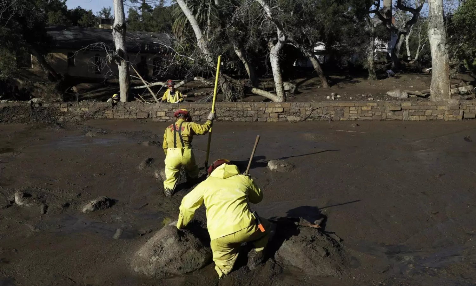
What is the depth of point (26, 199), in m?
6.957
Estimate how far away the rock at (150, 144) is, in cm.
1066.4
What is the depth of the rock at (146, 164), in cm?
884.4
